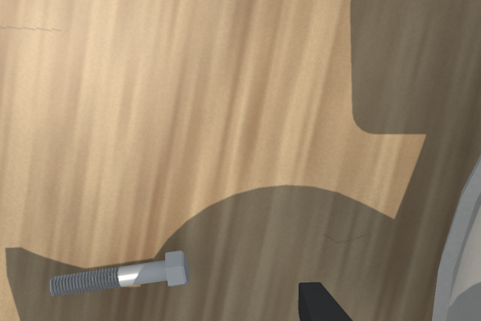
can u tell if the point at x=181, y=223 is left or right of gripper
Right
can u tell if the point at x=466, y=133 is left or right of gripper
Right
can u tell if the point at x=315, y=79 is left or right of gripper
Right
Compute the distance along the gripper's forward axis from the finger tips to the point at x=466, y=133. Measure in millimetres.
Around 33 millimetres
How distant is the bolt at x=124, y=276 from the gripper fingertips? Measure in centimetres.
Around 2.4 centimetres
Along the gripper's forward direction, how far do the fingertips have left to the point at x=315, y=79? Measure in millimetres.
Around 36 millimetres
